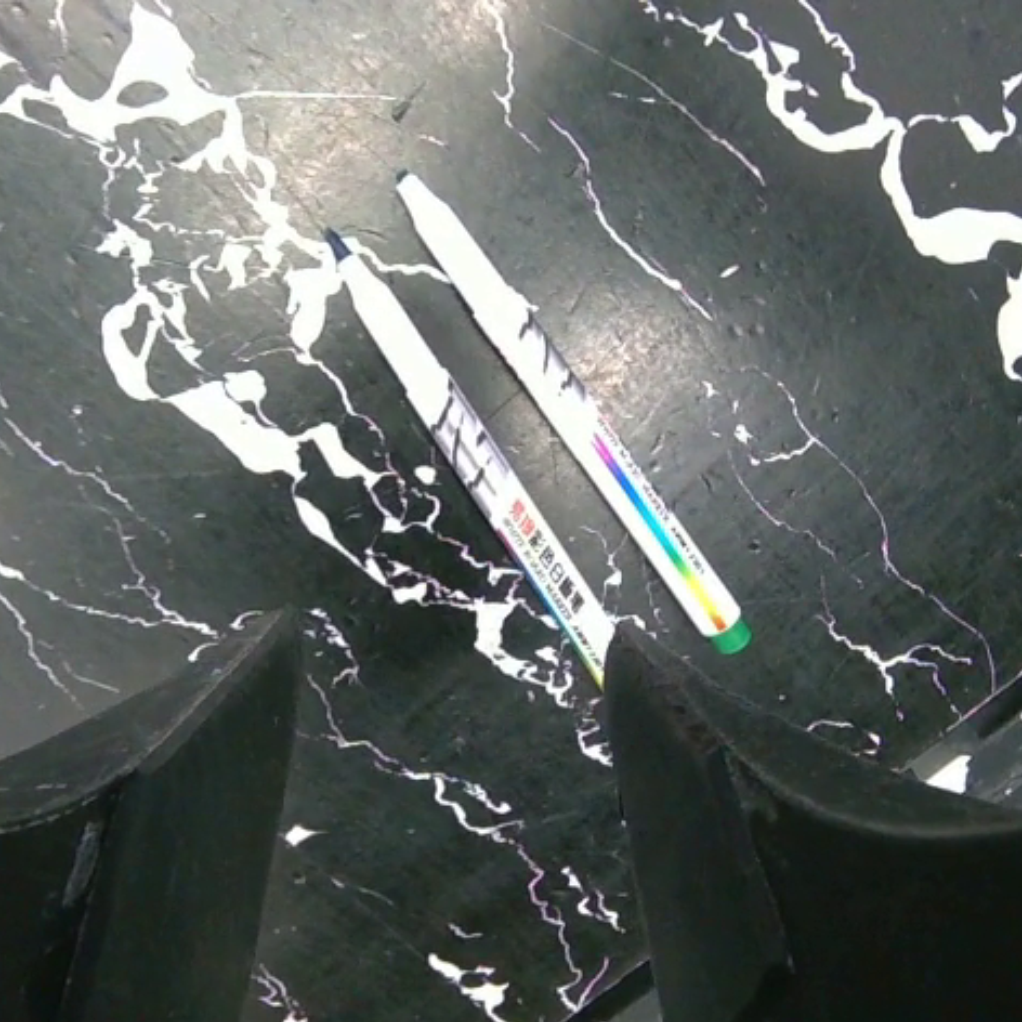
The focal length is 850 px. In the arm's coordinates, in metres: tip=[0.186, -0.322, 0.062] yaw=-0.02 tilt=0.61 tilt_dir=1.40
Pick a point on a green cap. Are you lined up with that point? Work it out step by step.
Green cap: pixel (737, 637)
Where the gripper would land if lowered straight down: (430, 550)
Gap right in the picture ≈ 0.071 m
Gap up in the picture ≈ -0.020 m
Picture right, in the arm's axes = (cos(yaw), sin(yaw)) = (cos(-0.02), sin(-0.02)) = (1.000, -0.020)
Picture up, in the arm's axes = (-sin(yaw), cos(yaw)) = (0.020, 1.000)
Move = gap right · picture right + gap up · picture up = 0.071 · (1.000, -0.020) + (-0.020) · (0.020, 1.000) = (0.071, -0.021) m
New position = tip + move = (0.186, -0.322) + (0.071, -0.021) = (0.257, -0.343) m
Distance to move = √(0.071² + (-0.021)²) = 0.074 m
Lined up (within 0.02 m)? 0.074 ≥ 0.02, so no
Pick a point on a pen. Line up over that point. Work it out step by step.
Pen: pixel (505, 315)
Where the gripper would land if lowered straight down: (430, 550)
Gap right in the picture ≈ 0.016 m
Gap up in the picture ≈ 0.053 m
Picture right, in the arm's axes = (cos(yaw), sin(yaw)) = (cos(-0.02), sin(-0.02)) = (1.000, -0.020)
Picture up, in the arm's axes = (-sin(yaw), cos(yaw)) = (0.020, 1.000)
Move = gap right · picture right + gap up · picture up = 0.016 · (1.000, -0.020) + 0.053 · (0.020, 1.000) = (0.017, 0.053) m
New position = tip + move = (0.186, -0.322) + (0.017, 0.053) = (0.203, -0.269) m
Distance to move = √(0.017² + 0.053²) = 0.056 m
Lined up before the move (within 0.02 m)? 0.056 ≥ 0.02, so no
